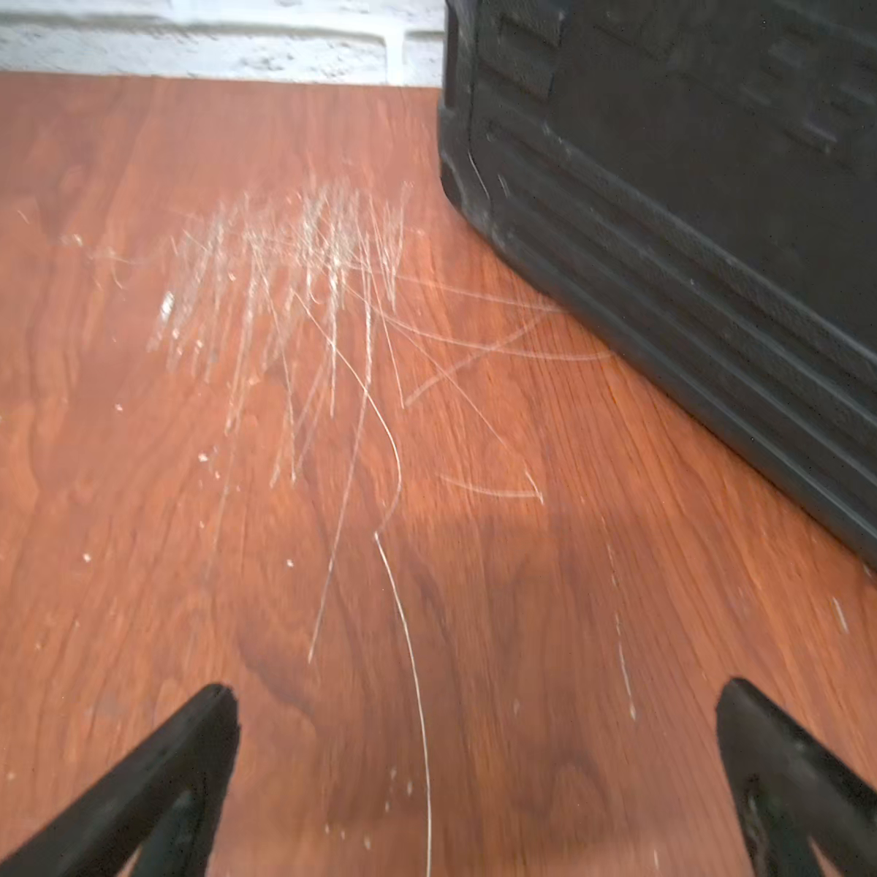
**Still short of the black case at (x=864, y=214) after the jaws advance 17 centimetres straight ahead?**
No.

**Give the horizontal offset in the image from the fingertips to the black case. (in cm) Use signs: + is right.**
10.1

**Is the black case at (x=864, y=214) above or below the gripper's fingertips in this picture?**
Above.

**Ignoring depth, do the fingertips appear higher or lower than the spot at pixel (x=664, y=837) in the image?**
Higher.

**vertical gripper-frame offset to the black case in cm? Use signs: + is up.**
7.8

